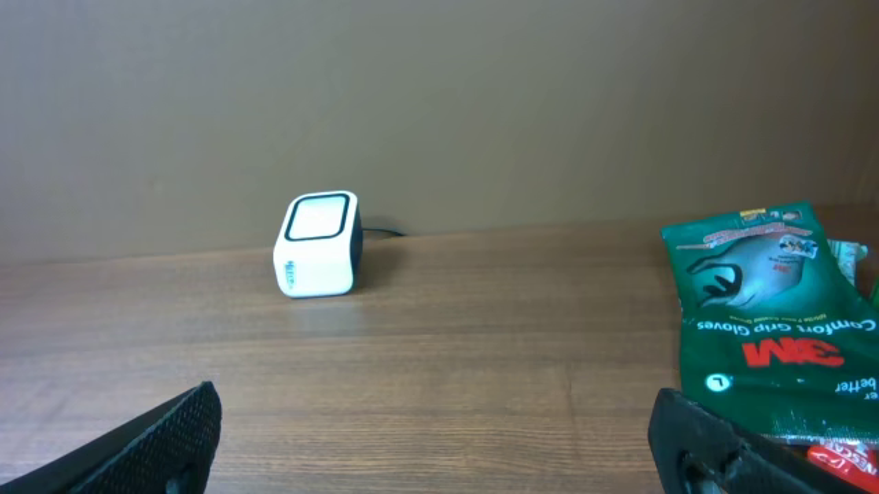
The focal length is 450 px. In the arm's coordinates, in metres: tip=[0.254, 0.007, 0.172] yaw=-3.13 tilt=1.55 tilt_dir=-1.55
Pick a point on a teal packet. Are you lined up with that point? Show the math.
Teal packet: at (779, 335)
Where the gripper would land, going straight down: below the picture
Gap right in the picture ≈ 0.249 m
Gap up in the picture ≈ 0.212 m
Picture right, in the arm's axes = (cos(yaw), sin(yaw)) = (cos(-3.13), sin(-3.13)) = (-1.000, -0.012)
Picture up, in the arm's axes = (-sin(yaw), cos(yaw)) = (0.012, -1.000)
Move = gap right * picture right + gap up * picture up = 0.249 * (-1.000, -0.012) + 0.212 * (0.012, -1.000) = (-0.246, -0.215) m
New position = tip + move = (0.254, 0.007) + (-0.246, -0.215) = (0.008, -0.208) m
Distance to move = sqrt((-0.246)^2 + (-0.215)^2) = 0.327 m
Lined up (within 0.02 m)? 0.327 >= 0.02, so no
